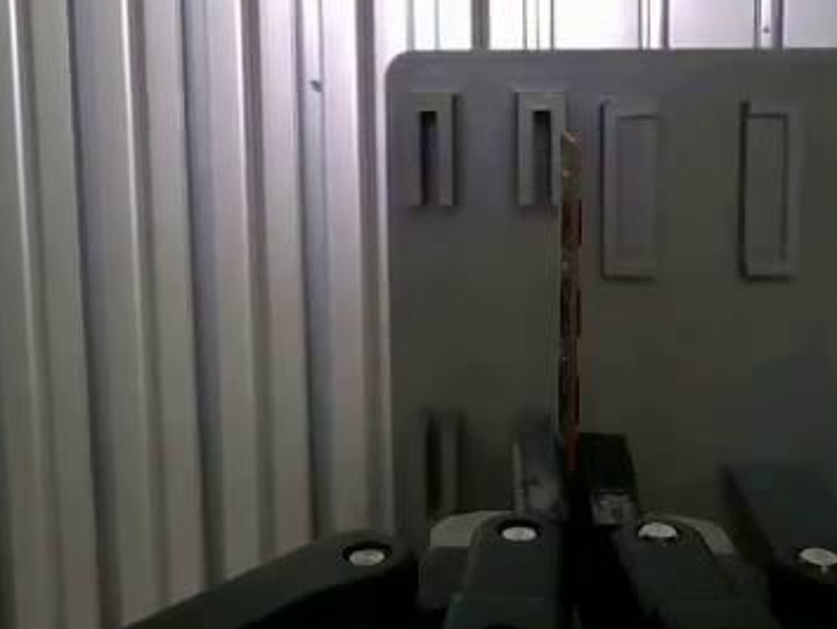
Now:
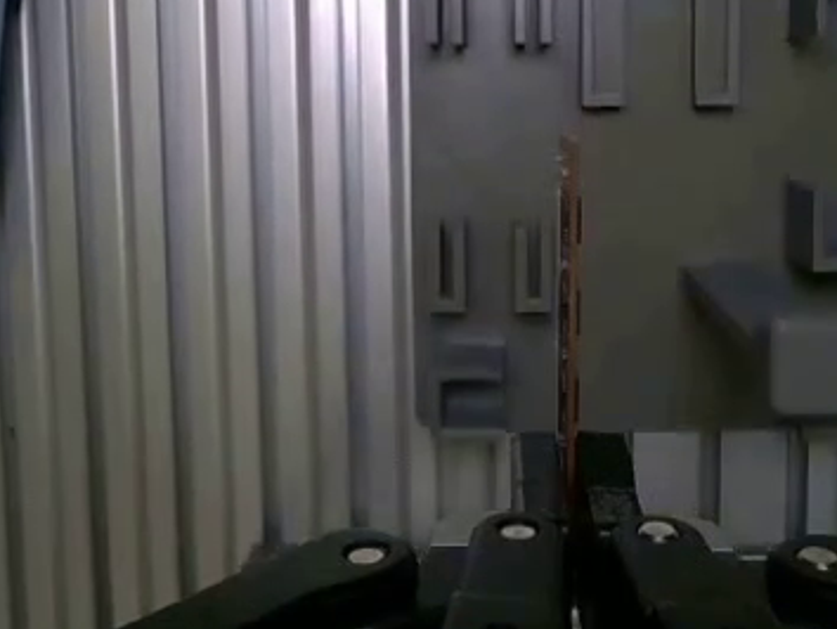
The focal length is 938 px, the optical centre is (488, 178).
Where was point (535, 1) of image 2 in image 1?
[545, 150]
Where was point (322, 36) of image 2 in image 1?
[280, 173]
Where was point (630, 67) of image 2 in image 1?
[662, 221]
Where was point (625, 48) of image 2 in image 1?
[656, 197]
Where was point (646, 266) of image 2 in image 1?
[680, 462]
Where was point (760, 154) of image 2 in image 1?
[822, 327]
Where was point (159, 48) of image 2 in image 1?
[79, 190]
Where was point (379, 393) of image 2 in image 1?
hidden
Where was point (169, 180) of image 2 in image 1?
[93, 351]
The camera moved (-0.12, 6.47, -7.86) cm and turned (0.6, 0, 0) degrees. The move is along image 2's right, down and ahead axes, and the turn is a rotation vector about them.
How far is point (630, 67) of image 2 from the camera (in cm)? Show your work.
Match in image 1: (662, 221)
Lens distortion: small
With the camera's turn undone = (662, 221) rotated by (-0.6, 0, 0) degrees = (662, 231)
Disparity in y = 231 - 67 = 164 px
Pixels from centre = 231 - 178 = 53 px
Depth = (focal length * move down - pixels from centre * move ahead) / disparity = (938 * 6.47 - 53 * (-7.86)) / 164 = (6068.86 - (-416.58)) / 164 = 6485.44 / 164 = 39.5 cm
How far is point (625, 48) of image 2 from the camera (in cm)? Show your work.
Match in image 1: (656, 197)
Lens distortion: small
With the camera's turn undone = (656, 197) rotated by (-0.6, 0, 0) degrees = (656, 207)
Disparity in y = 207 - 48 = 159 px
Pixels from centre = 207 - 178 = 29 px
Depth = (focal length * move down - pixels from centre * move ahead) / disparity = (938 * 6.47 - 29 * (-7.86)) / 159 = (6068.86 - (-227.94)) / 159 = 6296.8 / 159 = 39.6 cm
